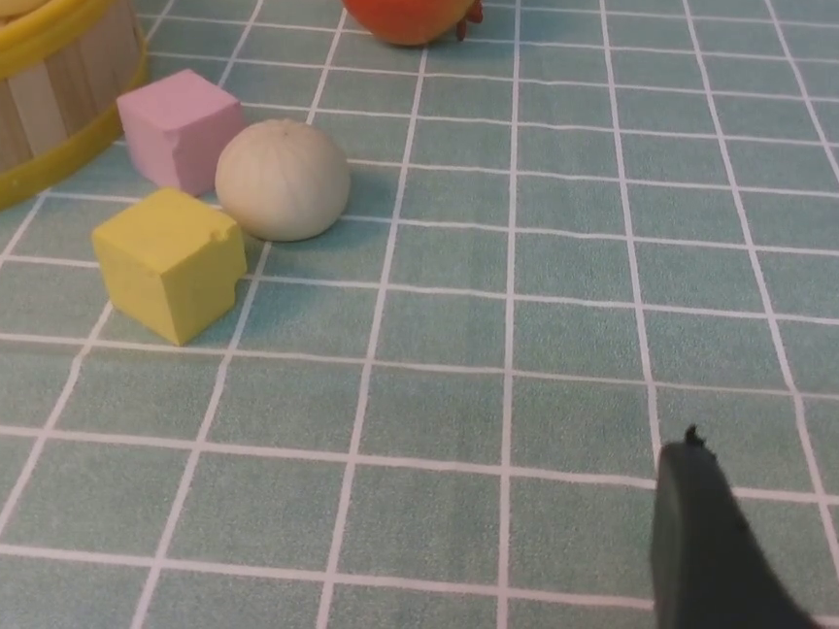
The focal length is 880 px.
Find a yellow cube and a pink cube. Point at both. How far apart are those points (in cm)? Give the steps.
Yellow cube: at (168, 244), depth ≈ 29.6 cm
Pink cube: at (181, 115), depth ≈ 35.4 cm
Offset across the image ≈ 5.6 cm
Depth offset = 35.4 - 29.6 = 5.8 cm
Straight-line distance = sqrt(offset across the image^2 + depth offset^2) = sqrt(5.6^2 + 5.8^2) = 8.1 cm
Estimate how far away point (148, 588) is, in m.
0.245
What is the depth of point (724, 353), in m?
0.316
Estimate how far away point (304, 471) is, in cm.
27.4
